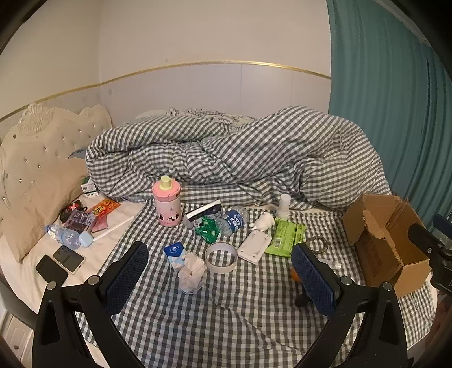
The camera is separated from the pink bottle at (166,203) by 484 mm.
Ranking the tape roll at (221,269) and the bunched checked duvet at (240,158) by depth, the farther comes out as the bunched checked duvet.
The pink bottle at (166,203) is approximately 81 mm in width.
